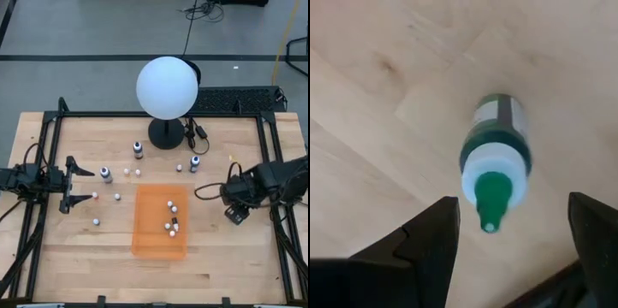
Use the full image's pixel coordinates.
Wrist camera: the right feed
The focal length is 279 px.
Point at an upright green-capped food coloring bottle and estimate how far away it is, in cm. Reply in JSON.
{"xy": [495, 156], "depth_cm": 12.9}
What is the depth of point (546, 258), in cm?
26.4
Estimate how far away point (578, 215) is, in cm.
9.5
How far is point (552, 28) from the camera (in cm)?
17.7
